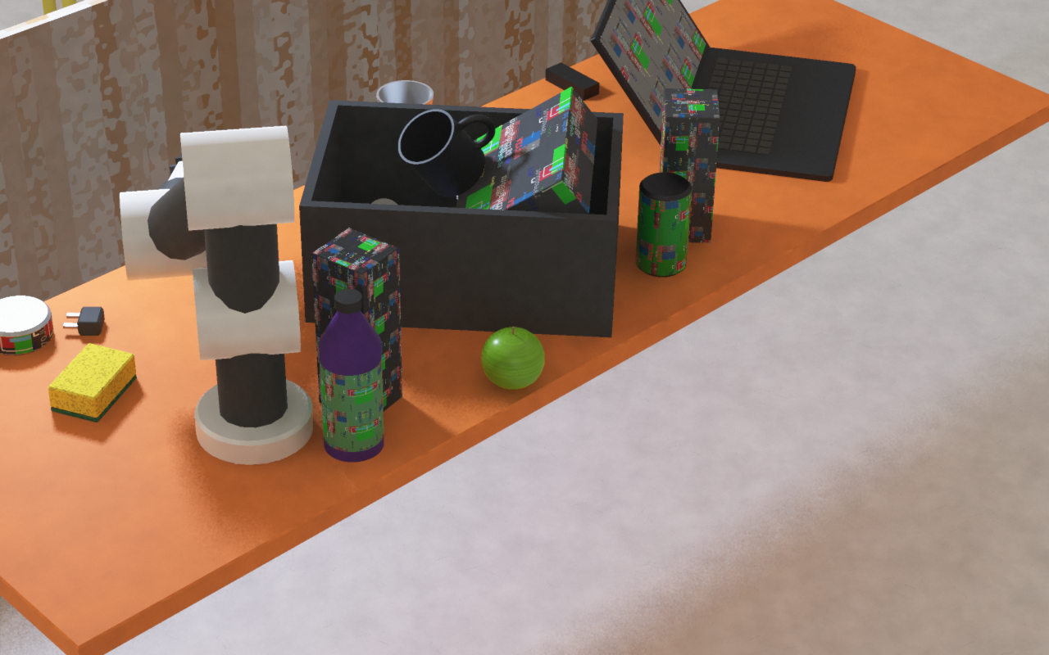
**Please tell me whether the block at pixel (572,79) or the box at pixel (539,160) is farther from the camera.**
the block

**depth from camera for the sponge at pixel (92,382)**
2.6 metres

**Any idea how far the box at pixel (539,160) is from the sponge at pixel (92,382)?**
0.6 metres

